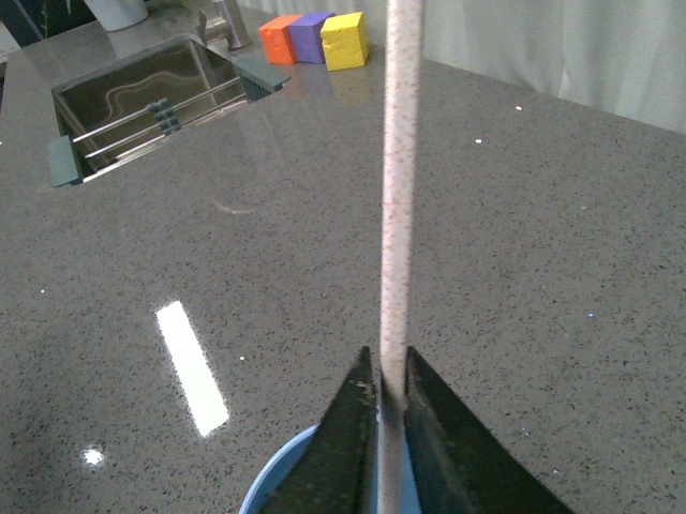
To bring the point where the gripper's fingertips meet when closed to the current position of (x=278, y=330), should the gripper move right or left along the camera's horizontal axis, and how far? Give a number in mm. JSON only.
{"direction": "left", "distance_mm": 57}

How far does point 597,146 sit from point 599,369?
9.67 inches

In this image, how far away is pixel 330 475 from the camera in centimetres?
6.2

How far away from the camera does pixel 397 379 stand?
0.302 ft

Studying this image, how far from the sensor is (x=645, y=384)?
0.24m

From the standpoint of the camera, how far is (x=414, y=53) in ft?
0.23

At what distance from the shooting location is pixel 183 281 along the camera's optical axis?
0.39 meters

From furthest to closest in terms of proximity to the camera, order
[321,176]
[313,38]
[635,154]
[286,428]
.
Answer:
[313,38] → [321,176] → [635,154] → [286,428]

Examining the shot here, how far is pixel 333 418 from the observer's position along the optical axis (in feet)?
0.24

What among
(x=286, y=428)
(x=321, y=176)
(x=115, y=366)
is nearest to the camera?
(x=286, y=428)

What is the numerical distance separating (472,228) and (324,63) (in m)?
0.48

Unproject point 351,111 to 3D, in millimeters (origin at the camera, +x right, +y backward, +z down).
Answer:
(10, -562, -198)

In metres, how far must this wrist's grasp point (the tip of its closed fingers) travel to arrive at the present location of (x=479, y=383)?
0.18

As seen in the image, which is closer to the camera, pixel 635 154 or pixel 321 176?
pixel 635 154

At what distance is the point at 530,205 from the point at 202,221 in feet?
1.07

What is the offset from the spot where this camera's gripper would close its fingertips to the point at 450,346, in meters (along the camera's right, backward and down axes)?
(0.063, -0.183, 0.034)

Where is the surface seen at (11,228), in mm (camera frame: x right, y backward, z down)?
(-428, -544, -43)

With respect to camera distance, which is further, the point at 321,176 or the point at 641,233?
the point at 321,176

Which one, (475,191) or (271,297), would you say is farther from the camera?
(475,191)

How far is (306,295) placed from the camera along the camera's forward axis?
34.5 centimetres

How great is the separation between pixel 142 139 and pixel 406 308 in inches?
31.39

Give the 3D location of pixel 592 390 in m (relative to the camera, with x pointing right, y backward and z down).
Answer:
(0.143, -0.242, 0.074)

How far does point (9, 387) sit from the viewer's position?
34.4 cm

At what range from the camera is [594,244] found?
31.8 centimetres

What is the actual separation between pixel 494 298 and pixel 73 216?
505 millimetres

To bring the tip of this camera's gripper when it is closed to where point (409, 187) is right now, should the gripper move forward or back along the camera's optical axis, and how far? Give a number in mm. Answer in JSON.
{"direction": "back", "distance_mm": 22}

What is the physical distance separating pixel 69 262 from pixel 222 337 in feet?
0.80
